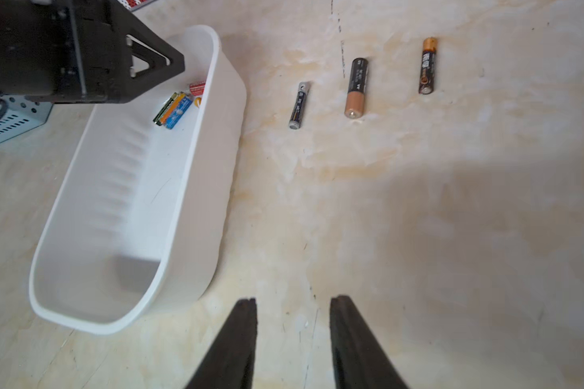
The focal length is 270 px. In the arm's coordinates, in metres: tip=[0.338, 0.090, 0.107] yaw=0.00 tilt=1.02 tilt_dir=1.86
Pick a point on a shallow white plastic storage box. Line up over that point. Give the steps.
Shallow white plastic storage box: pixel (220, 162)
Spot straight below the gripper: (352, 321)
Error right in the image ≈ -0.093 m
Error up in the image ≈ 0.109 m
Image right, in the arm's axes = (cos(yaw), sin(yaw)) = (cos(0.00), sin(0.00)) = (1.000, 0.000)
Image up, in the arm's axes = (-sin(yaw), cos(yaw)) = (0.000, 1.000)
Move = error right × image right + error up × image up = -0.093 × (1.000, 0.000) + 0.109 × (0.000, 1.000) = (-0.093, 0.109) m
New position = tip + move = (0.338, 0.090) + (-0.093, 0.109) = (0.245, 0.199) m
Distance to move = √((-0.093)² + 0.109²) = 0.143 m
Lined up already (within 0.02 m)? 0.143 ≥ 0.02, so no
